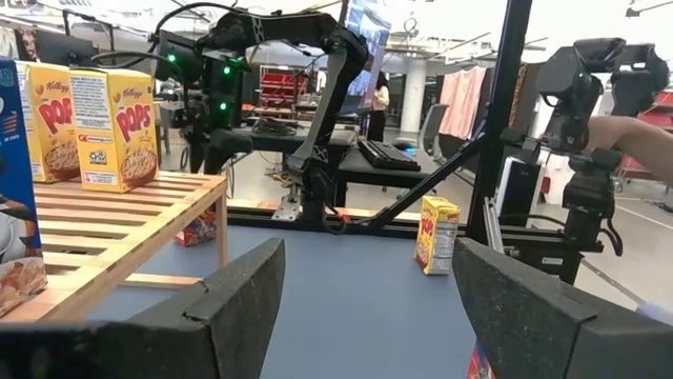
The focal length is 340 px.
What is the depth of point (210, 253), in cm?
59.7
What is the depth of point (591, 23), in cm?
378.2
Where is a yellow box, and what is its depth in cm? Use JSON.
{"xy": [113, 98], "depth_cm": 33.0}
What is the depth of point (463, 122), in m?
5.42
